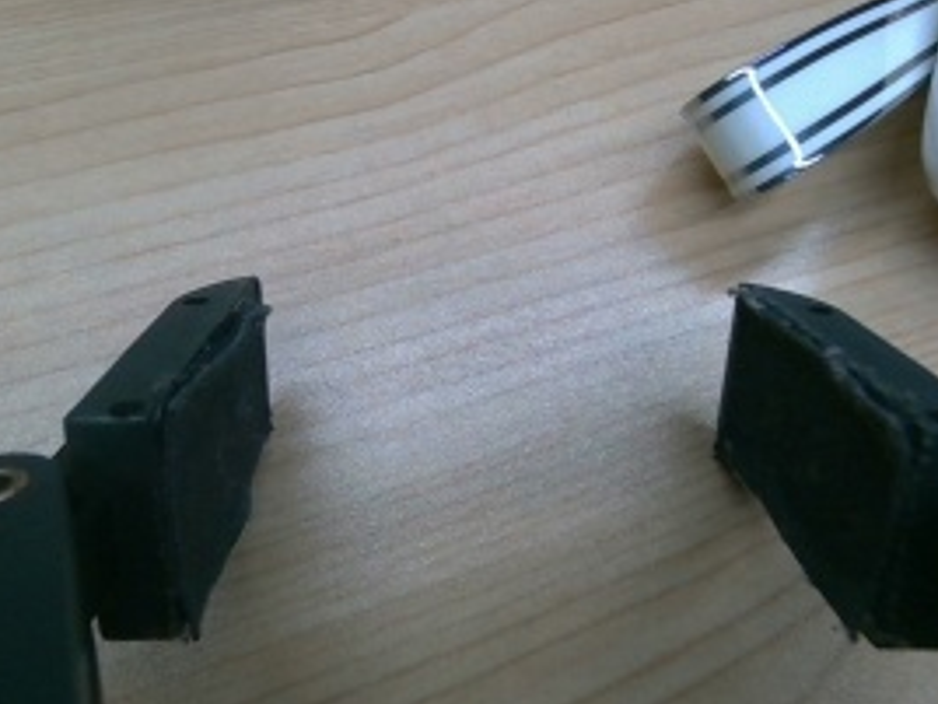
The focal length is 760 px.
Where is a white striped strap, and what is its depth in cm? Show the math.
Location: (831, 75)
Endpoints: (823, 23), (877, 118)
Size in pixels = √((877 - 823)² + (118 - 23)²) = 109 px
Actual size ≈ 1.7 cm
Distance = focal length · actual size / size in pixels = 760 · 1.7 / 109 = 11.9 cm
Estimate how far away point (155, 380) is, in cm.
6.8
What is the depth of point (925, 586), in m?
0.065
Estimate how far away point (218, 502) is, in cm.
7.5
